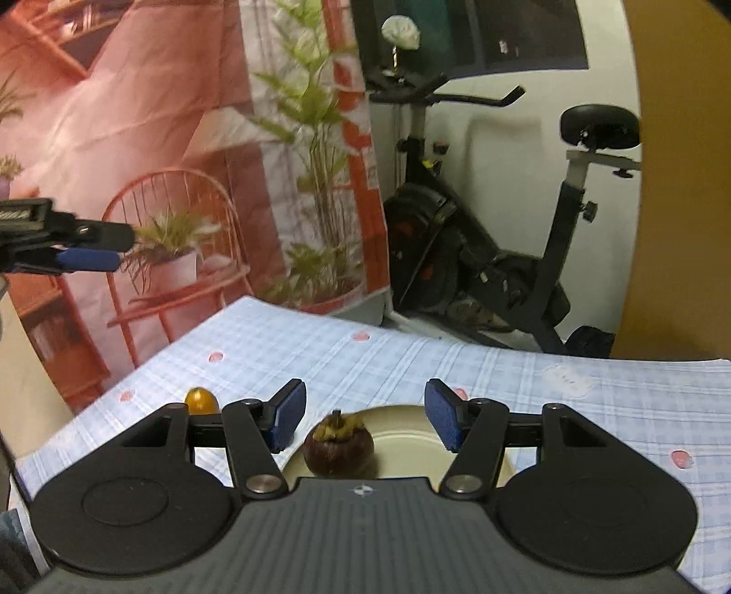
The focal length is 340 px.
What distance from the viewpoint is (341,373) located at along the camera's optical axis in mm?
415

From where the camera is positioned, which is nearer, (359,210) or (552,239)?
(552,239)

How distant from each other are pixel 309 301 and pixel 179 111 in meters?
0.716

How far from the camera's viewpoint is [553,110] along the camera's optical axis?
2.760 ft

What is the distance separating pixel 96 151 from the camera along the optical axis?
1.948 feet

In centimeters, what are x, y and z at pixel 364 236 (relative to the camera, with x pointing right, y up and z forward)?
(0.3, 22.5, 114.3)

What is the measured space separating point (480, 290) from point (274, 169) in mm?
753

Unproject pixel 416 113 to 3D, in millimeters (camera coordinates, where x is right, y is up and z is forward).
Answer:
(177, 625, 993)

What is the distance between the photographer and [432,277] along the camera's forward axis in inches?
48.23

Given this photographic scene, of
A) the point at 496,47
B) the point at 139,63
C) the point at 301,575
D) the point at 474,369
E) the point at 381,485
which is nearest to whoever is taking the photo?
the point at 301,575

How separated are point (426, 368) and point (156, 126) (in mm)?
851

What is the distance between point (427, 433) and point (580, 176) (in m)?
0.716

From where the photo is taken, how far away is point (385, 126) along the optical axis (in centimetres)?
135.7

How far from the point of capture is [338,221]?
1.078 m

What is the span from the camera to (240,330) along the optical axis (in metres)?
0.544

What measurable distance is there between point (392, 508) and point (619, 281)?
1.179 m

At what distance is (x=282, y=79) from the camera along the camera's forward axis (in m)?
0.816

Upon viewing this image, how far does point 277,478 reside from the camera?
5.9 cm

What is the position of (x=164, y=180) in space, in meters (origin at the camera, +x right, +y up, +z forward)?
(-0.518, 0.318, 0.736)

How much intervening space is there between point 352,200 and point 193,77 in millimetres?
640

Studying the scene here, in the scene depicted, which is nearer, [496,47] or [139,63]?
[139,63]

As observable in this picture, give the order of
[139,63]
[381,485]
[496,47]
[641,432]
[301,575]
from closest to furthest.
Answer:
[301,575]
[381,485]
[641,432]
[139,63]
[496,47]

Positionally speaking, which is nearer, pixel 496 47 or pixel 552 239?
pixel 552 239
